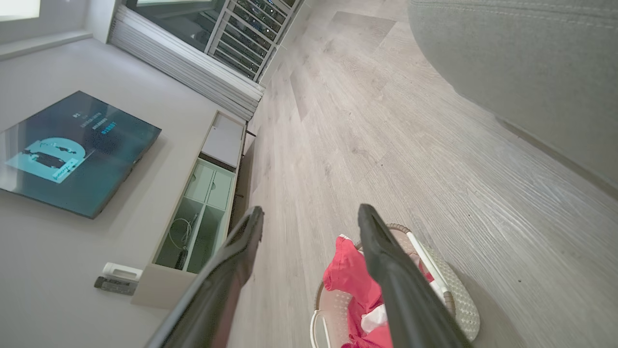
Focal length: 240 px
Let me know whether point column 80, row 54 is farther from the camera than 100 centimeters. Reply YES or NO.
YES.

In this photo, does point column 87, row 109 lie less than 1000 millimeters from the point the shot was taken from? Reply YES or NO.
NO.

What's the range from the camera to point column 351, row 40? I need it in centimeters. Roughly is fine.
Close to 155 centimeters.

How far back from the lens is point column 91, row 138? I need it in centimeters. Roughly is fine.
It's 184 centimeters away.

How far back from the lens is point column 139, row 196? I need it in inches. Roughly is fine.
That's 72 inches.

